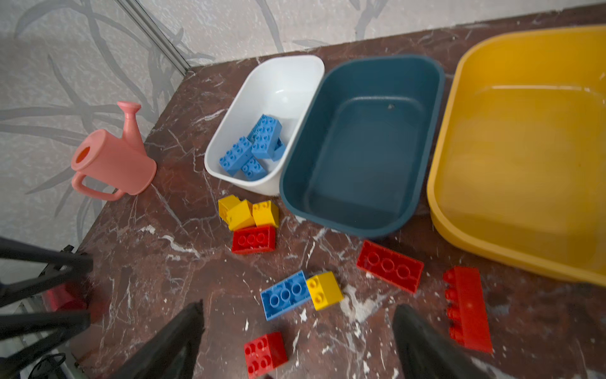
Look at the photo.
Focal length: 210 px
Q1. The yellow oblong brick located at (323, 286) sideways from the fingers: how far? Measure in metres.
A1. Right: 0.03 metres

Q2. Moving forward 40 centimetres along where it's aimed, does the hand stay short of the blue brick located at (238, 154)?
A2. Nope

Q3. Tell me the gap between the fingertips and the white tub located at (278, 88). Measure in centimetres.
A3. Roughly 44 centimetres

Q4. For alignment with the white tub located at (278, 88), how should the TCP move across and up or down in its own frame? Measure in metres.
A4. Left: 0.04 metres, then up: 0.07 metres

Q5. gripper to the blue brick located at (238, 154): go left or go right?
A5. Left

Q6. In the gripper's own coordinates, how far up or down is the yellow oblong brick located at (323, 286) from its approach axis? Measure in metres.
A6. Down: 0.12 metres

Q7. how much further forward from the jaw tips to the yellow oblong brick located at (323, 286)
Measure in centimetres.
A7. Roughly 11 centimetres

